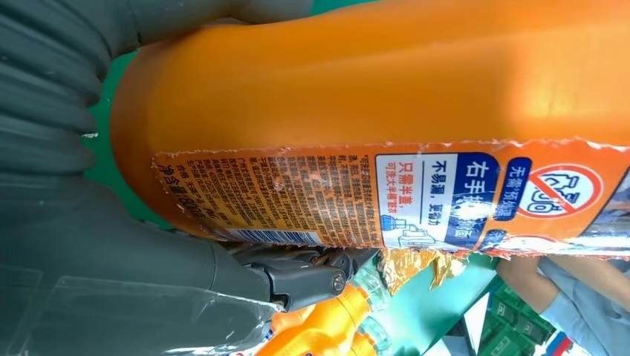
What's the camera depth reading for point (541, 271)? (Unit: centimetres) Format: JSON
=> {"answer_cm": 67.7}
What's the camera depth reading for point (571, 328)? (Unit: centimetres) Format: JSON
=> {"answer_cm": 64.5}
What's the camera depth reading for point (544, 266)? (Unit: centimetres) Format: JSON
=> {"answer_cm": 66.7}
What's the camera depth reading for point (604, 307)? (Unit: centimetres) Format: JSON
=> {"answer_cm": 59.2}
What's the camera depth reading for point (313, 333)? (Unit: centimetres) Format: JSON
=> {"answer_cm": 33.5}
